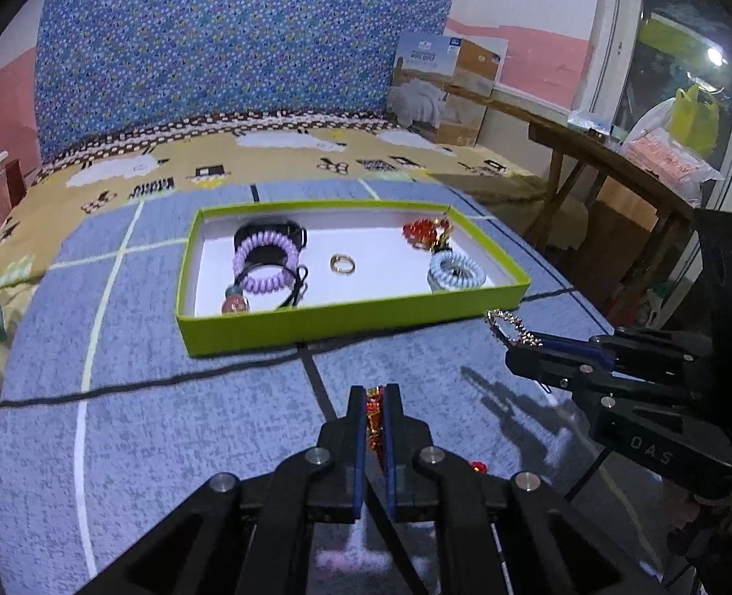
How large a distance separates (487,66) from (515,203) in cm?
82.4

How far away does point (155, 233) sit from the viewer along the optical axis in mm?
269

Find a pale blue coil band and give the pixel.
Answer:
[455,275]

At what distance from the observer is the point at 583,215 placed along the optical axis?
940mm

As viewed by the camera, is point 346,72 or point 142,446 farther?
point 346,72

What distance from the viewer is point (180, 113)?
0.937 meters

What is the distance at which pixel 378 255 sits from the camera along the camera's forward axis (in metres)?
0.291

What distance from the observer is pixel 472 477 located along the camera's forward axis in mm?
65

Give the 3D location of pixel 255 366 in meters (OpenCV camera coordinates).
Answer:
(-0.067, 0.041, 0.177)

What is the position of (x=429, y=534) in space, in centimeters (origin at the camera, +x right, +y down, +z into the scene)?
(3.0, 11.2, 11.4)

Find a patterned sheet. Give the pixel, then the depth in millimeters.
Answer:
(276, 154), 738 millimeters

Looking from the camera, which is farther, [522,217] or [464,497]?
[522,217]

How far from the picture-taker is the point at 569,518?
0.045m

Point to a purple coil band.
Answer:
(265,263)

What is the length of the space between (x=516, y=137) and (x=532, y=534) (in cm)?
151.9

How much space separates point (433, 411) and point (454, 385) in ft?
0.089

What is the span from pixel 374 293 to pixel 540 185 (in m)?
0.990

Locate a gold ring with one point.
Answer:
[342,264]

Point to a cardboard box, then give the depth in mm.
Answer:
(448, 89), 555 mm

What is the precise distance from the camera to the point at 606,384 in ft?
0.334

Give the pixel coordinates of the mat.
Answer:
(176, 447)

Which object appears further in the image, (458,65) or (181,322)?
(458,65)

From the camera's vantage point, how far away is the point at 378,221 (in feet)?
1.084
